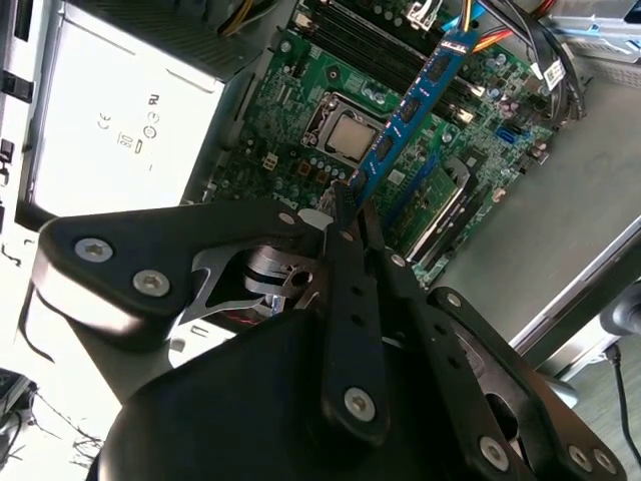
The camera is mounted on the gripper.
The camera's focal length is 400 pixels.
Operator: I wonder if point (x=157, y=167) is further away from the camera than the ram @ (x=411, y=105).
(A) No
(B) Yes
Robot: (B) Yes
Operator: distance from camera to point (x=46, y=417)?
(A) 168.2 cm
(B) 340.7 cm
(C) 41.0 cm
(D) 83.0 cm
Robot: (A) 168.2 cm
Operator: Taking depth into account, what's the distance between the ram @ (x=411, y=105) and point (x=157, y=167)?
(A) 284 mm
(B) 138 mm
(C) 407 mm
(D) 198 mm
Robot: (B) 138 mm
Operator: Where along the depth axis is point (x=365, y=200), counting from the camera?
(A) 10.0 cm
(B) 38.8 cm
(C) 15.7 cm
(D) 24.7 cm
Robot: (C) 15.7 cm
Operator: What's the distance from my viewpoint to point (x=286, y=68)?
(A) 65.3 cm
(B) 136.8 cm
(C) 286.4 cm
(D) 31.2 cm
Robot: (D) 31.2 cm
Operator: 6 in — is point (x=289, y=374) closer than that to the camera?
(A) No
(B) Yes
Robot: (B) Yes
